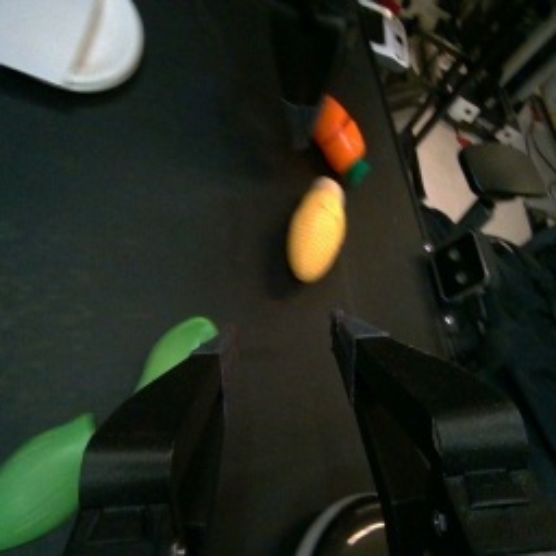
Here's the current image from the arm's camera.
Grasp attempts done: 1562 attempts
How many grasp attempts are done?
1562 attempts are done.
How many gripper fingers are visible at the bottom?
There are two gripper fingers.
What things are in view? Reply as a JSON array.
["yellow corn-like toy", "orange item with green tip", "curved green pieces", "white rounded object", "black gripper", "dark table", "dark chair-like seat"]
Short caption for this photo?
Gripper above toys on a dark table
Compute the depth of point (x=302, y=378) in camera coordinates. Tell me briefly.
Approximately 0.250 m.
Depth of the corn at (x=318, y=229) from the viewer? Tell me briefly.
0.250 m.
